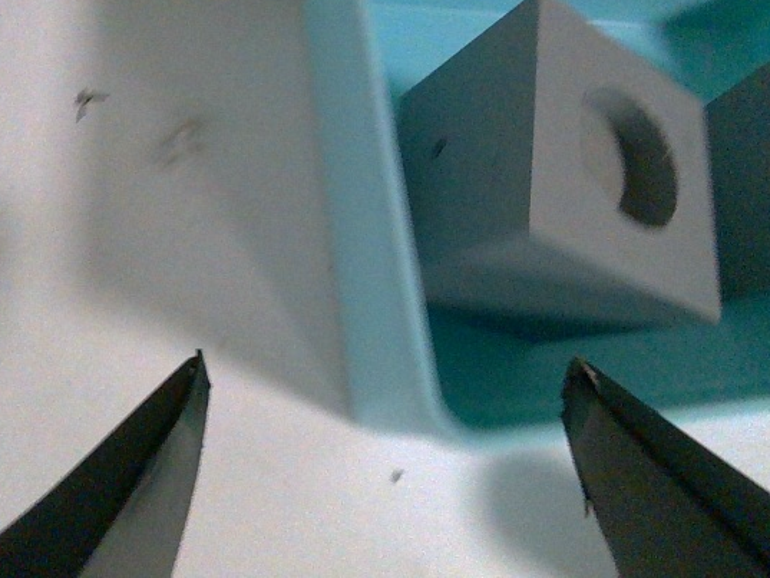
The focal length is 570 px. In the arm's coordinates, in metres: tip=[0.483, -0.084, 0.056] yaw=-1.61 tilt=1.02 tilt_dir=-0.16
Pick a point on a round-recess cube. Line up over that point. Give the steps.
Round-recess cube: at (552, 177)
Where the gripper would land: (263, 457)
Gap right in the picture ~ 0.073 m
Gap up in the picture ~ 0.075 m
Picture right, in the arm's axes = (cos(yaw), sin(yaw)) = (cos(-1.61), sin(-1.61)) = (-0.039, -0.999)
Picture up, in the arm's axes = (-sin(yaw), cos(yaw)) = (0.999, -0.039)
Move = gap right * picture right + gap up * picture up = 0.073 * (-0.039, -0.999) + 0.075 * (0.999, -0.039) = (0.072, -0.076) m
Goal = tip + move = (0.483, -0.084) + (0.072, -0.076) = (0.555, -0.160) m
Distance to move = sqrt(0.072**2 + (-0.076)**2) = 0.105 m
Lined up already (within 0.02 m)? 0.105 >= 0.02, so no
